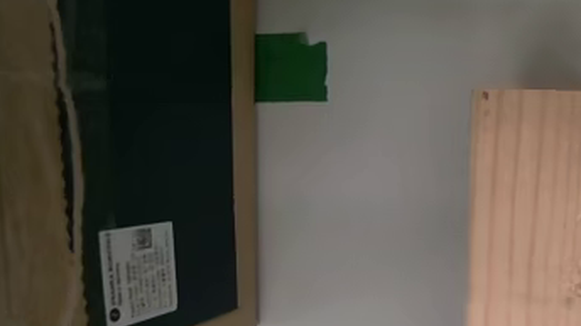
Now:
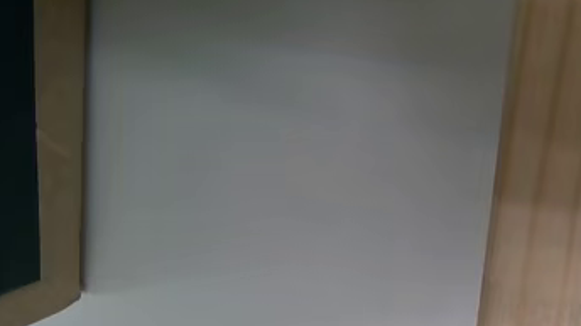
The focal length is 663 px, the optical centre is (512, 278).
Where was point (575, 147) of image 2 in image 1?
[506, 209]
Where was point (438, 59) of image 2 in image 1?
[438, 171]
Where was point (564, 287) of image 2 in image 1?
[509, 285]
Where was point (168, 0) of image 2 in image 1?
[271, 151]
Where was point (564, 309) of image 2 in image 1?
[511, 298]
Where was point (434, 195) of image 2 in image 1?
[442, 255]
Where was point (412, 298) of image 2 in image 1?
out of view
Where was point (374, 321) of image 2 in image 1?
out of view
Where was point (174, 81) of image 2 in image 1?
[274, 200]
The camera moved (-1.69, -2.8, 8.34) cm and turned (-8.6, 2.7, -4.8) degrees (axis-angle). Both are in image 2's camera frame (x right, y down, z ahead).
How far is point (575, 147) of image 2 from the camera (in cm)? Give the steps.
In image 1: (506, 209)
Lens distortion: small
Without the rotation = (506, 209) rotated by (8.6, -2.7, 4.8) degrees = (484, 104)
Shift in x = 484 - 575 = -91 px
Pixels from centre = 484 - 512 = -28 px
Depth = (focal length · move right - pixels from centre · move ahead) / shift = (663 · (-1.69) - (-28) · 8.34) / (-91) = (-1120.47 - (-233.52)) / (-91) = -886.95 / (-91) = 9.7 cm
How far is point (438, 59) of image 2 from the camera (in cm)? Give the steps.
In image 1: (438, 171)
Lens distortion: small
Without the rotation = (438, 171) rotated by (8.6, -2.7, 4.8) degrees = (417, 57)
Shift in x = 417 - 438 = -21 px
Pixels from centre = 417 - 512 = -95 px
Depth = (focal length · move right - pixels from centre · move ahead) / shift = (663 · (-1.69) - (-95) · 8.34) / (-21) = (-1120.47 - (-792.3)) / (-21) = -328.17 / (-21) = 15.6 cm
